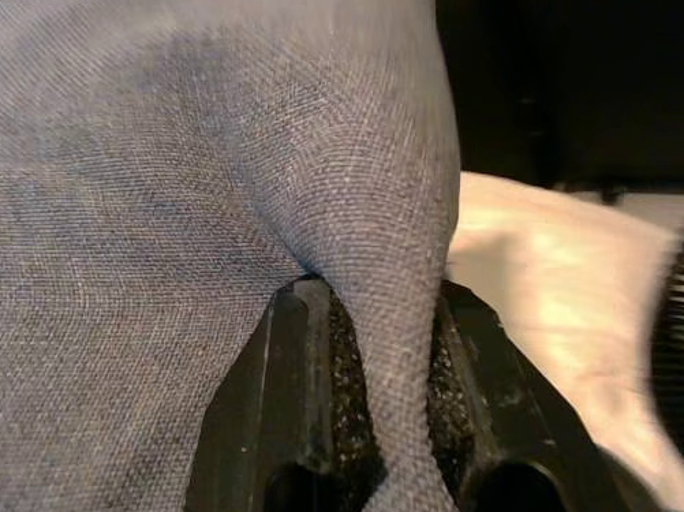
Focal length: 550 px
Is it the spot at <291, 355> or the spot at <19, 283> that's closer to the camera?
The spot at <291, 355> is closer to the camera.
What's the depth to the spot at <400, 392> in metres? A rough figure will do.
The camera is 0.07m from the spot at <400, 392>.
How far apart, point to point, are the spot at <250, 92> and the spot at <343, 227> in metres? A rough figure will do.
~0.04m
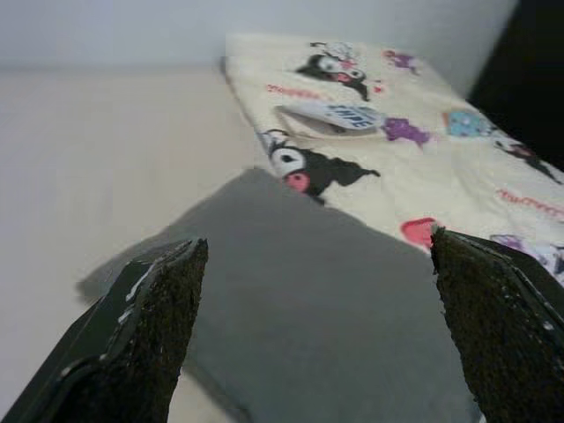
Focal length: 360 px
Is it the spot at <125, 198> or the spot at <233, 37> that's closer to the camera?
The spot at <125, 198> is closer to the camera.
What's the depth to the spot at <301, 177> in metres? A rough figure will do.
The camera is 0.59m from the spot at <301, 177>.
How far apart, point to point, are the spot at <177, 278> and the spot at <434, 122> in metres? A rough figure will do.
~0.85m
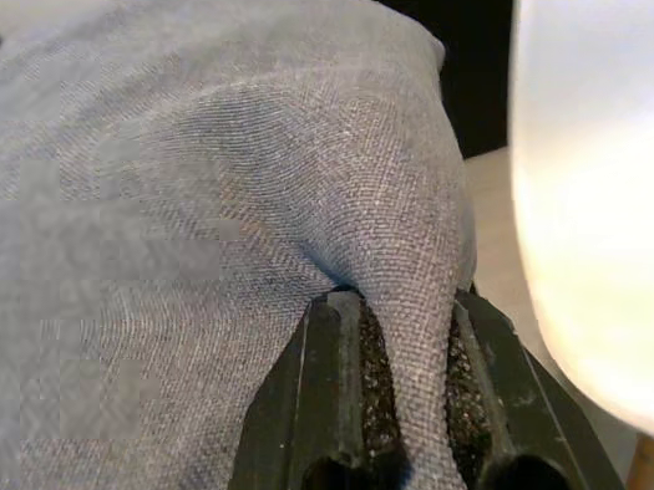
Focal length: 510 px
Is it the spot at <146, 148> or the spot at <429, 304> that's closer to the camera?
The spot at <429, 304> is closer to the camera.
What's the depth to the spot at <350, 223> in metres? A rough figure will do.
The camera is 0.09m from the spot at <350, 223>.
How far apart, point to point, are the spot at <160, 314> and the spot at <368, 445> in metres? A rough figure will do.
~0.06m
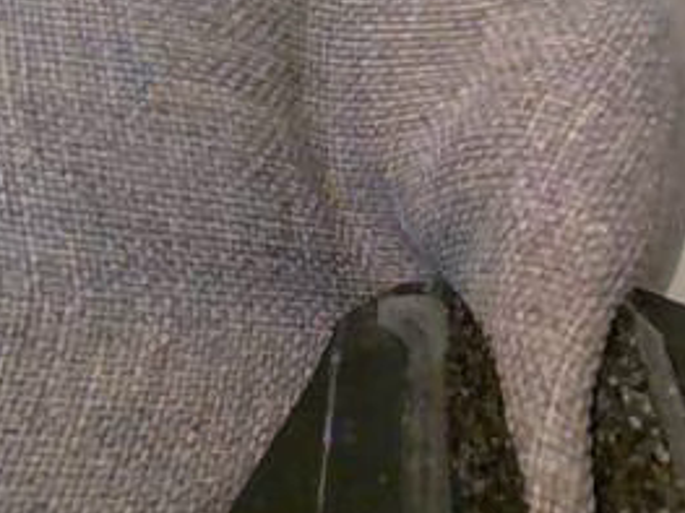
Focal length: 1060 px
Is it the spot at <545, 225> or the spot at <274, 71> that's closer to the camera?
The spot at <545, 225> is closer to the camera.
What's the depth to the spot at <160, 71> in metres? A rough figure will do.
The camera is 0.10m from the spot at <160, 71>.
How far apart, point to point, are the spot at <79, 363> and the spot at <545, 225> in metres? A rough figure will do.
~0.04m
